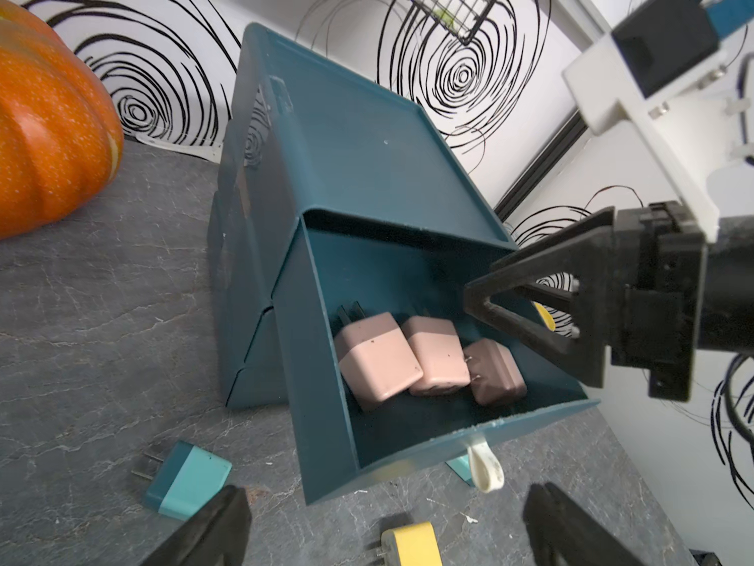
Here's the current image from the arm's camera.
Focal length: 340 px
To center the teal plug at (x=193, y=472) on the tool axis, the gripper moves 141 millimetres to the left and 125 millimetres down.
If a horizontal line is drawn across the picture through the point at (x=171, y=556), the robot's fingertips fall above it.
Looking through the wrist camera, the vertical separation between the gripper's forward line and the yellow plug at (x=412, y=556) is 222 millimetres down.
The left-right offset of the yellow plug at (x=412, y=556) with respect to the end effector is 22 millimetres to the right.
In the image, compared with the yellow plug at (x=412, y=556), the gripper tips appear higher.
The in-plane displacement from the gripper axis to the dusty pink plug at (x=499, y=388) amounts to 76 millimetres to the right and 61 millimetres down.
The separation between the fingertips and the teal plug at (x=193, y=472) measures 218 millimetres.
